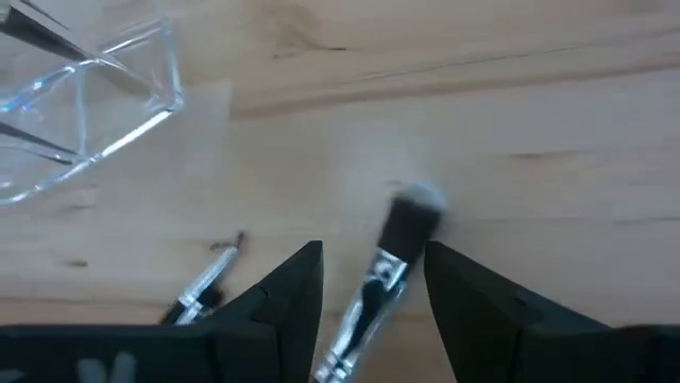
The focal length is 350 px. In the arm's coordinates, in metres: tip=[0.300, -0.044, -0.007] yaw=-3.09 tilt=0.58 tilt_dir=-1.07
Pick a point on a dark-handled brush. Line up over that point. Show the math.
Dark-handled brush: at (395, 239)
Where the gripper would land: (382, 251)
Offset right in the picture ≈ 0.004 m
Offset up in the picture ≈ 0.004 m
Picture right, in the arm's axes = (cos(yaw), sin(yaw)) = (cos(-3.09), sin(-3.09)) = (-0.999, -0.052)
Picture up, in the arm's axes = (-sin(yaw), cos(yaw)) = (0.052, -0.999)
Move = offset right × picture right + offset up × picture up = 0.004 × (-0.999, -0.052) + 0.004 × (0.052, -0.999) = (-0.004, -0.004) m
Target = tip + move = (0.300, -0.044) + (-0.004, -0.004) = (0.296, -0.048) m
Length of the move = √((-0.004)² + (-0.004)²) = 0.006 m
Lined up before moving (within 0.02 m)? 0.006 < 0.02, so yes
